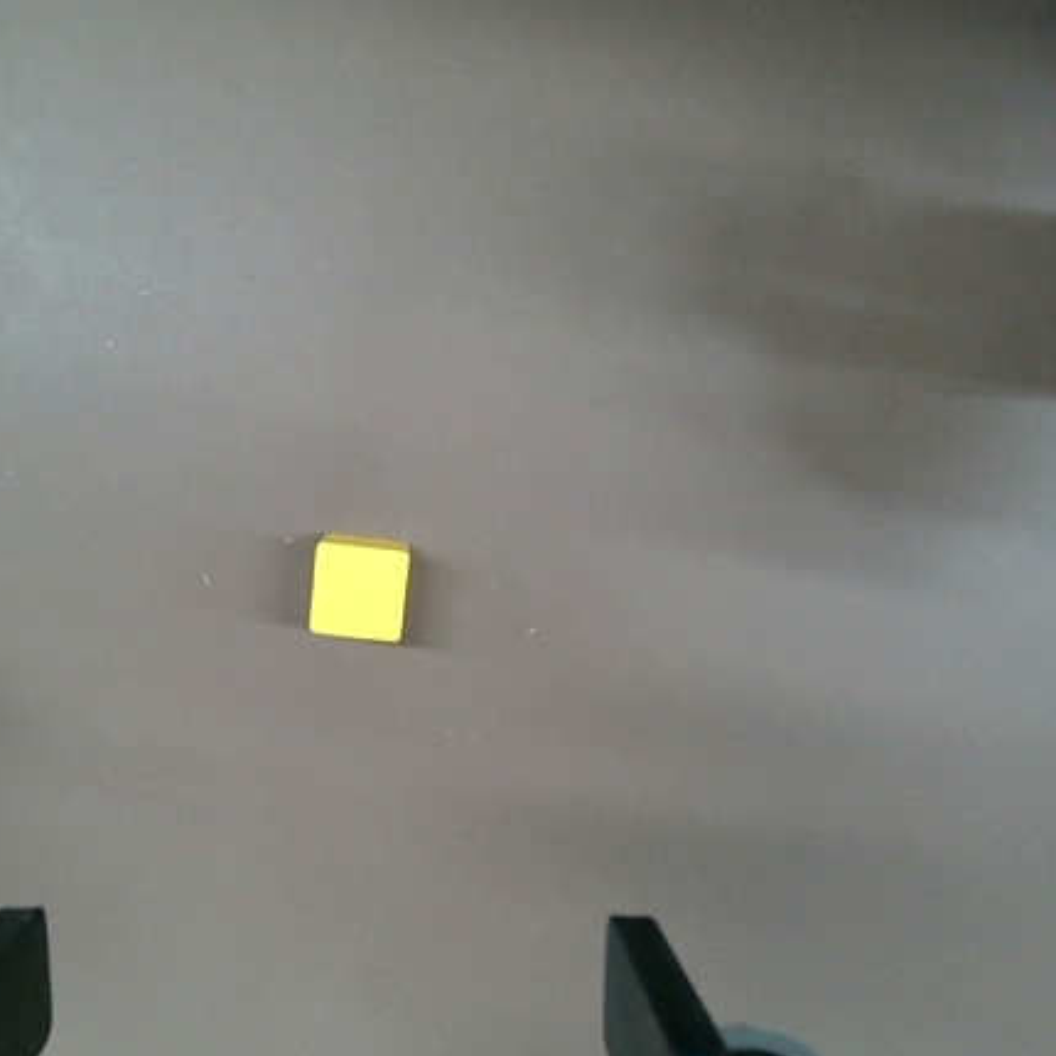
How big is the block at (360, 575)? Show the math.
Real span: about 5.7 cm
Edges: (354, 640), (365, 535)
Apparent span = sqrt((365 - 354)^2 + (640 - 535)^2) = 106 px
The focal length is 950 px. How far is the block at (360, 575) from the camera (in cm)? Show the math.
Distance from the camera = focal length * real span / apparent span = 950 * 5.7 / 106 = 51.1 cm
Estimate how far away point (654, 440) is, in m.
0.54
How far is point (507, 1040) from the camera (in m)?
0.61
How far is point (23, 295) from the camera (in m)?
0.53
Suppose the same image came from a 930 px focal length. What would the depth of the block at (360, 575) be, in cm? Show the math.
Distance from the camera = focal length * real span / apparent span = 930 * 5.7 / 106 = 50.0 cm
